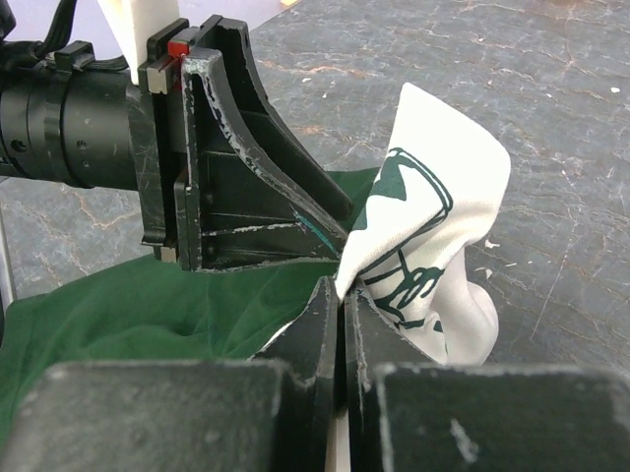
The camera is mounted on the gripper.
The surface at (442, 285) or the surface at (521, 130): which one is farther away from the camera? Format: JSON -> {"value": "surface at (521, 130)"}
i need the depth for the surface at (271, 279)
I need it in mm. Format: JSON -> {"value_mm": 325}
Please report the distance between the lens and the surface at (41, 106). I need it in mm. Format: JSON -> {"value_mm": 180}
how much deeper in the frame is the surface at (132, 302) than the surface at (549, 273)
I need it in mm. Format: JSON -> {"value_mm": 92}
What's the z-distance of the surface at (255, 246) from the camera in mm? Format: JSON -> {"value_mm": 213}
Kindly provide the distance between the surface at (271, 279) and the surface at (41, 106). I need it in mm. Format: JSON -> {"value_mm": 186}
